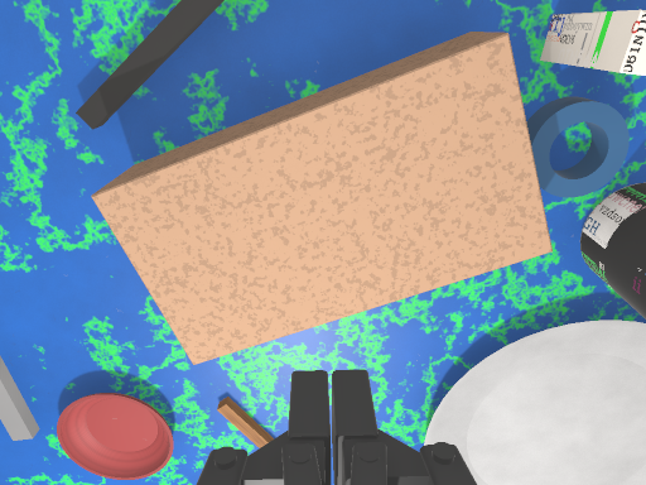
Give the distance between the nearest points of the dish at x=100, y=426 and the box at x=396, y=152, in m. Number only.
0.088
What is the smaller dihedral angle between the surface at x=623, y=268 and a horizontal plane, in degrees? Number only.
90
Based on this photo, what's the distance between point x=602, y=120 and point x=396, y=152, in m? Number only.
0.122
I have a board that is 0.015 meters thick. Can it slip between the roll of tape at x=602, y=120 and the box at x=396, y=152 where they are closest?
no
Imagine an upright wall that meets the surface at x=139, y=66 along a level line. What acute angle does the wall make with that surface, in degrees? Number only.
90
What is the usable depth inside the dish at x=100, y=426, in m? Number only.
0.013
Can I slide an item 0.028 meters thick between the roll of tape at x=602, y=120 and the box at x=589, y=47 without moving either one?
no
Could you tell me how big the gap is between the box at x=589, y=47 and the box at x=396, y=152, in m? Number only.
0.032
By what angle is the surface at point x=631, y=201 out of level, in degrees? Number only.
90
